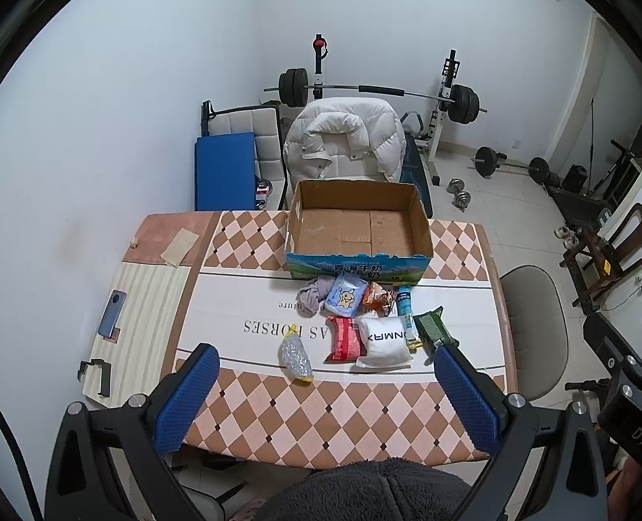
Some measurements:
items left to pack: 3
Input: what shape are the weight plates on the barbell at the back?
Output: round discs
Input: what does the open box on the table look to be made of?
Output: cardboard
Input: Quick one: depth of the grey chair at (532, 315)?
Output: Its depth is about 18.9 inches.
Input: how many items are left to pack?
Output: 3 items
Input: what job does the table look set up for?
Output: packing items into a box
